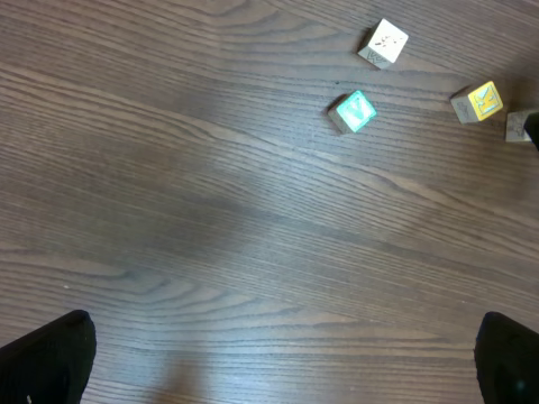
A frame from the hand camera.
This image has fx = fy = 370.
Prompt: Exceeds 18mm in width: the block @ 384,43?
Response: Yes.

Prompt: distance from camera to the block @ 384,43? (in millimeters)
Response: The camera is 337mm from the block @ 384,43.

